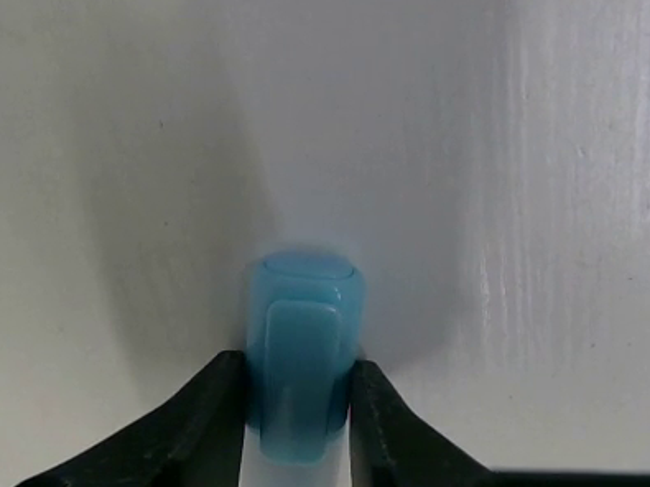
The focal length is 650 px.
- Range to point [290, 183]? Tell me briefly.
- 13.1 centimetres from the camera.
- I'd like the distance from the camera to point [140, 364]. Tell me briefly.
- About 14.9 centimetres from the camera.
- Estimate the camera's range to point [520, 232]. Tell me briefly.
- 13.4 centimetres.
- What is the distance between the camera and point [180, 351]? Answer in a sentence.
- That's 14.7 centimetres.
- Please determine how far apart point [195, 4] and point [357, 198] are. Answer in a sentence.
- I get 4.7 centimetres.
